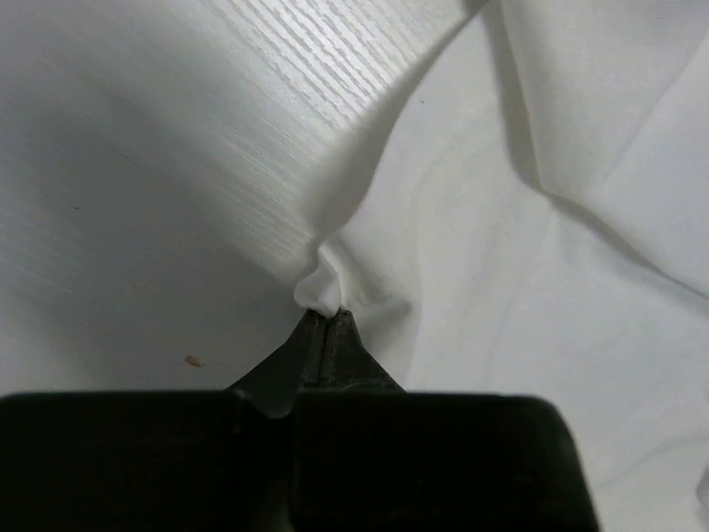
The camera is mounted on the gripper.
(1) The spot at 589,368 or the spot at 36,175, farther from camera?
Solution: The spot at 589,368.
(2) Need depth of the spot at 704,129 from the camera.
Solution: 15.4 cm.
(3) The spot at 435,248 — depth?
Solution: 15.5 cm.
(4) What's the distance from my viewpoint to the spot at 634,80?
Solution: 12.6 cm.
